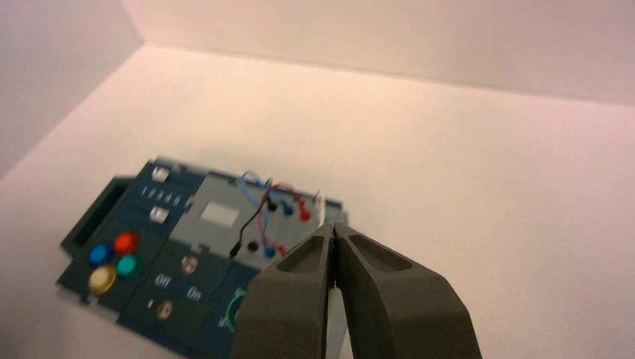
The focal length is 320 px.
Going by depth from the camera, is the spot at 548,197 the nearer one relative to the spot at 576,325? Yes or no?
no
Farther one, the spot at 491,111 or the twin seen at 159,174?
the spot at 491,111
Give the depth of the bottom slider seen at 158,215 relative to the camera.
0.419 m
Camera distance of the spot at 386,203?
0.479 m
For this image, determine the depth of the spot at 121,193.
0.473 m
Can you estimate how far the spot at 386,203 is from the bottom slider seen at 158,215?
0.320 m
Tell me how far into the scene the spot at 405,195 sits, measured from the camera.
0.481 m
